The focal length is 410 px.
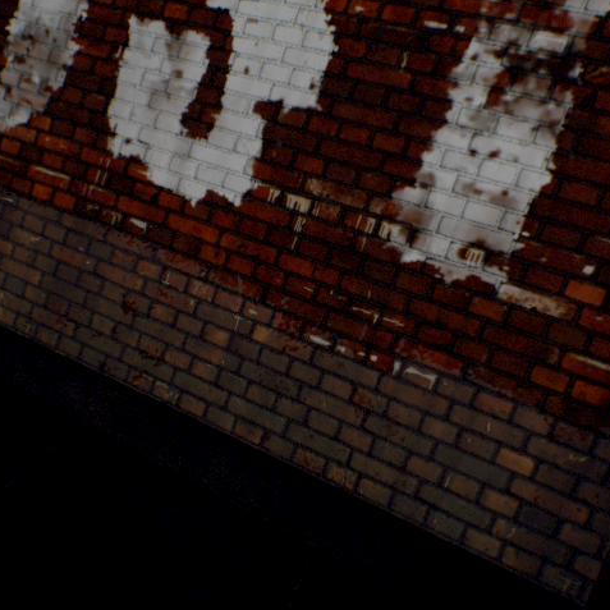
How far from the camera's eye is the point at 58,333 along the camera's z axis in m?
2.20

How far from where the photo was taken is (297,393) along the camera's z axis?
191 centimetres

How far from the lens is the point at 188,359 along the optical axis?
6.66ft

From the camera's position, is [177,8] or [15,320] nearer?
[177,8]

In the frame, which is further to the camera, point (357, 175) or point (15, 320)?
point (15, 320)

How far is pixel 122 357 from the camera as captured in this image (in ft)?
6.93

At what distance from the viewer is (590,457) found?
1652 mm

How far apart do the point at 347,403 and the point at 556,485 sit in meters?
0.88

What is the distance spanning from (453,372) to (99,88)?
230cm

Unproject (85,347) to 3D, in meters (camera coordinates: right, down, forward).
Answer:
(-1.19, 0.23, 2.16)

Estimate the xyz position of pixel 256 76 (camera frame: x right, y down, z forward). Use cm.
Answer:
(-24, -111, 197)

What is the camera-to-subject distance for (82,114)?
2182 millimetres

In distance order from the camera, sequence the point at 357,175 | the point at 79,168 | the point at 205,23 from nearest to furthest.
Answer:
the point at 357,175 → the point at 205,23 → the point at 79,168

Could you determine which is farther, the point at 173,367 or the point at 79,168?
the point at 79,168

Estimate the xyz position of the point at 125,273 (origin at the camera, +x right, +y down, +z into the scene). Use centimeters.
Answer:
(-94, -17, 211)

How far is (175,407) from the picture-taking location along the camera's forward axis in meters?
2.04

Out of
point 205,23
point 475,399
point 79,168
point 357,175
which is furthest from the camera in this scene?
point 79,168

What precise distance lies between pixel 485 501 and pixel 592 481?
16.1 inches

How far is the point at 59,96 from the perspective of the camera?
222 centimetres

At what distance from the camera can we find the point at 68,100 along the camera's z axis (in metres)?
2.20

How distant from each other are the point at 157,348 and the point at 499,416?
1610 mm

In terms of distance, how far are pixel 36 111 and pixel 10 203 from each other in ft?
1.77

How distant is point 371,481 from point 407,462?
183 mm
